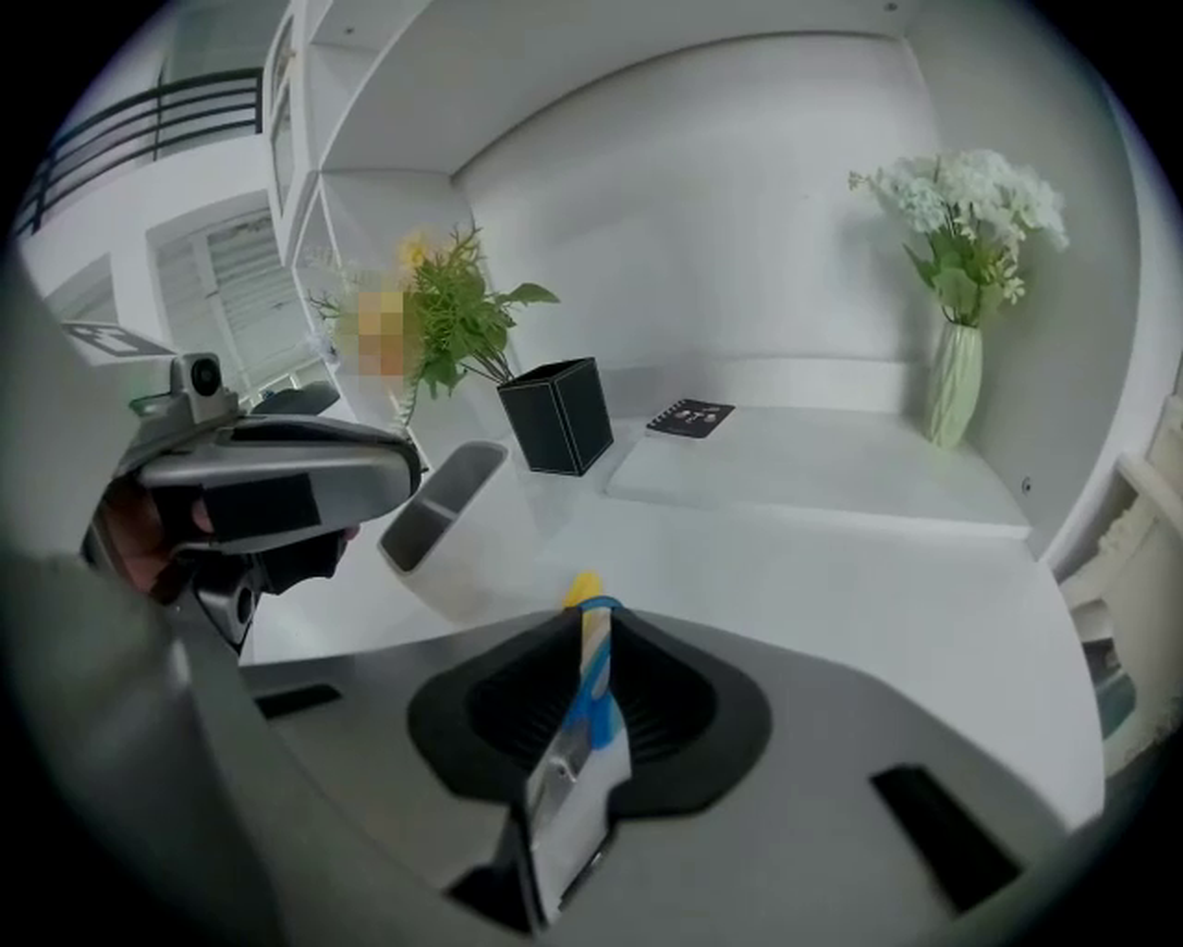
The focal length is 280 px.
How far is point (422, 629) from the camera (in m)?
0.19
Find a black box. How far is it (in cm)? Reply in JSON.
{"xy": [557, 417], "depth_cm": 29.0}
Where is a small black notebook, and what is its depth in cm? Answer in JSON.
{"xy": [692, 420], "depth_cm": 32.7}
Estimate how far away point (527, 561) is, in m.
0.23
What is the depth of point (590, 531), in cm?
24.4
